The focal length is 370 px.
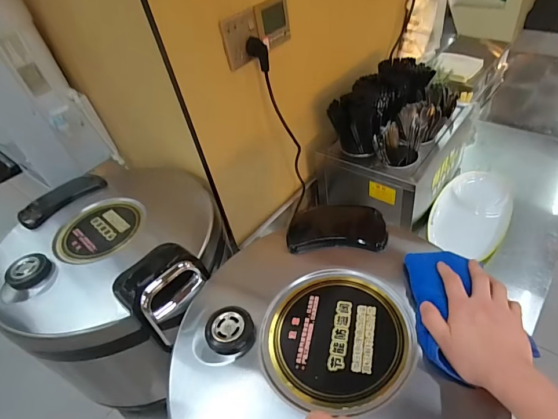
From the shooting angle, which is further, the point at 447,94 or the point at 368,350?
the point at 447,94

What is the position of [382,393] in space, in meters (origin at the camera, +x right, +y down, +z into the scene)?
(0.120, 0.212, 0.423)

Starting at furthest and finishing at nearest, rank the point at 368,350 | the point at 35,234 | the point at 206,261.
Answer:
1. the point at 35,234
2. the point at 206,261
3. the point at 368,350

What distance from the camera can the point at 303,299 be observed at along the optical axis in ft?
1.725

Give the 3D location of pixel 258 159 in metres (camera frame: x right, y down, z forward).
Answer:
(-0.047, -0.118, 0.901)

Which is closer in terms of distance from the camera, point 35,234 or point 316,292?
point 316,292

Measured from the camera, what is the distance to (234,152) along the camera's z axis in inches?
32.99

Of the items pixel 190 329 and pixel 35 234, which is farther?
pixel 35 234

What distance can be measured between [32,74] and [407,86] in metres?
0.867

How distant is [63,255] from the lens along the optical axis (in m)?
0.682

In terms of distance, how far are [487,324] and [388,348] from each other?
0.120 m

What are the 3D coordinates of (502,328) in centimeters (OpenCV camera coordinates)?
(26.4, 14.0, 42.1)

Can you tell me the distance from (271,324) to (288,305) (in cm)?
3.6

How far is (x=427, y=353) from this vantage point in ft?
1.417

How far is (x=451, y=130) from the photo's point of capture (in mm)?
995

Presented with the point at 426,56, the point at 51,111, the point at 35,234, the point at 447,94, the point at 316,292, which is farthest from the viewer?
the point at 426,56

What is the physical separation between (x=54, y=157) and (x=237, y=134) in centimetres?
46.9

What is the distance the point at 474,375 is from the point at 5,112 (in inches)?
39.11

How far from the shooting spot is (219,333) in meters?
0.491

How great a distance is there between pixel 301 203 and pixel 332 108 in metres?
0.303

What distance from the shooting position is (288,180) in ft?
3.286

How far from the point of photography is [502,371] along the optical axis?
374 mm

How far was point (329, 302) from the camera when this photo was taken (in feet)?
1.694
